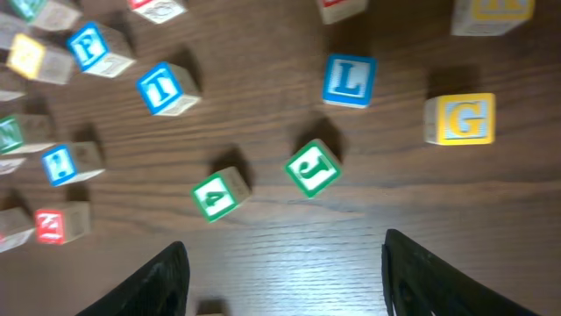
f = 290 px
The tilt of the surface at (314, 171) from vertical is 90 degrees.
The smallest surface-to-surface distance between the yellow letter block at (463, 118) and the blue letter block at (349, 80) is 1.4 inches.
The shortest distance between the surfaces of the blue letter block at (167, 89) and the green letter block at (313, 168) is 3.5 inches.
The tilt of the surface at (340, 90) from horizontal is 2 degrees.
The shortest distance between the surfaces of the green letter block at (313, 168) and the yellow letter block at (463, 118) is 2.3 inches.
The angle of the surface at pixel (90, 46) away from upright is 89 degrees.
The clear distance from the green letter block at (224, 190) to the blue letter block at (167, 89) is 2.3 inches.
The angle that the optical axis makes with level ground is 76 degrees.
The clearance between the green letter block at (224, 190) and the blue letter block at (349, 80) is 3.4 inches.
